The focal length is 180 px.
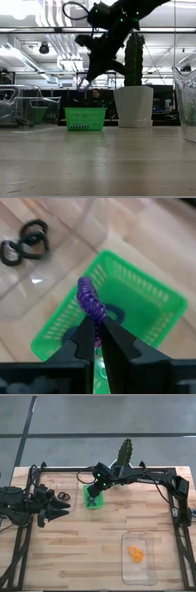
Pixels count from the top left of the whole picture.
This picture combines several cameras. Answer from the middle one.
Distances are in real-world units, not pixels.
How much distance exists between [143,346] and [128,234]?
23.9cm

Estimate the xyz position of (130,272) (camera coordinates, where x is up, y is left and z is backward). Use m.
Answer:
(0.028, -0.039, -0.217)

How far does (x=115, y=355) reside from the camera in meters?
0.074

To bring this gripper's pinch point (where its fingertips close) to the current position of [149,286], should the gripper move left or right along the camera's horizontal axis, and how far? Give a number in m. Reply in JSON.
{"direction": "right", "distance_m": 0.059}

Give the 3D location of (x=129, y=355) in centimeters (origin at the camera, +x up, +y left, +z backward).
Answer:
(-2.1, -1.1, -6.3)

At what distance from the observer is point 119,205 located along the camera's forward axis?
0.289 m

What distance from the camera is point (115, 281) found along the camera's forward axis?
261mm

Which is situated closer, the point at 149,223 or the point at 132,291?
the point at 132,291

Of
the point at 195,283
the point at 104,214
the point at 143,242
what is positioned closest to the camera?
the point at 195,283

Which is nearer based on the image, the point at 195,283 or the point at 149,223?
the point at 195,283

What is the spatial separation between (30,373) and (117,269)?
8.25 inches

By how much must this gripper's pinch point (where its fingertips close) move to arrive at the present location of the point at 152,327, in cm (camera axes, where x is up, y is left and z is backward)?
(-2.4, -6.9, -12.9)

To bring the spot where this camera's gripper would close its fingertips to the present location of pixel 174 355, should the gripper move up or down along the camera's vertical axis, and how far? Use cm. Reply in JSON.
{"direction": "down", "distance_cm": 5.8}

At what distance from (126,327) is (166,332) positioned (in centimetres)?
7.0

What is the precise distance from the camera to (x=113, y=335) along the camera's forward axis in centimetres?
7.8

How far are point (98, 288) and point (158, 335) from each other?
104mm

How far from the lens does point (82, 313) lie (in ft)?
0.844

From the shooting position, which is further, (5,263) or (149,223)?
(5,263)

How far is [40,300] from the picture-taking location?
283 mm

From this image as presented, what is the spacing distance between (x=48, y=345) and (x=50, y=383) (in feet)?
0.674

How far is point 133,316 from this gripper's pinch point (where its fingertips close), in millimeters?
147

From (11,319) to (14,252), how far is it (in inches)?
4.69

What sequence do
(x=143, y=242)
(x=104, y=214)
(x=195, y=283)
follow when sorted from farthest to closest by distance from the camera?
(x=104, y=214) → (x=143, y=242) → (x=195, y=283)

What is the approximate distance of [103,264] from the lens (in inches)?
9.08

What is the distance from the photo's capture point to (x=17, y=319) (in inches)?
11.17

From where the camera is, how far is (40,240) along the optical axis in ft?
0.974

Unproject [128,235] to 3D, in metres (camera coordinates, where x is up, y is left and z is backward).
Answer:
(0.093, -0.046, -0.276)
